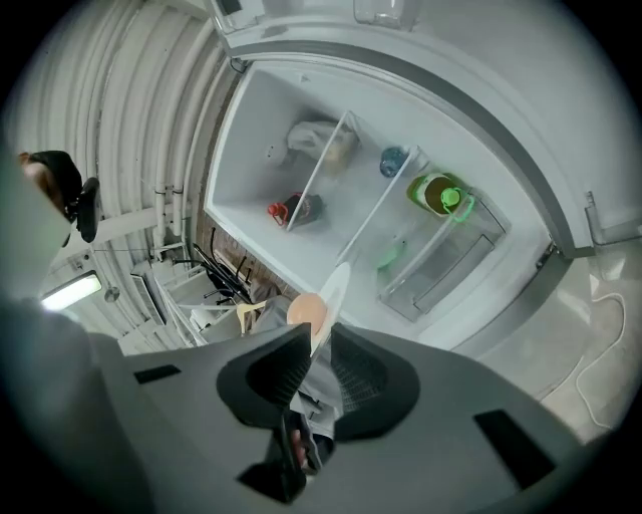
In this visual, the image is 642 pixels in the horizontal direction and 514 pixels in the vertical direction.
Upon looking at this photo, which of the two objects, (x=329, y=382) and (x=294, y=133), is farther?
(x=329, y=382)

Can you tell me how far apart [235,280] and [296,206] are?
0.556 meters

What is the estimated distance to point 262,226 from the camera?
1.498 feet

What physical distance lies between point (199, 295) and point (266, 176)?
52.06 inches

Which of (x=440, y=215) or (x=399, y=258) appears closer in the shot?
(x=440, y=215)

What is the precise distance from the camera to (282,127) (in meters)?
0.417

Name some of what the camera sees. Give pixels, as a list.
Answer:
- egg (308, 312)

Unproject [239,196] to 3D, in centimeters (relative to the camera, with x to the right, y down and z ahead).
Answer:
(-29.2, -20.4, 48.0)

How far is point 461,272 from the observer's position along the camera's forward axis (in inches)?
11.88

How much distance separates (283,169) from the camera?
0.568 meters

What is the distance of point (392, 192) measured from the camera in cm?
56.9

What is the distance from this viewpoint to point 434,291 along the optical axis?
343mm

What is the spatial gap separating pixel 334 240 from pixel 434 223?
40.9 centimetres

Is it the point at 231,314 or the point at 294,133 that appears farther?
the point at 231,314

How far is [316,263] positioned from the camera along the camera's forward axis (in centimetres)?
44.6

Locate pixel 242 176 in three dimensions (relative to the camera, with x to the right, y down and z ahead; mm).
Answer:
(-263, -256, 435)

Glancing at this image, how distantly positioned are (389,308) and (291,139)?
646mm

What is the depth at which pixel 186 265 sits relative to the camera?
1.626 m
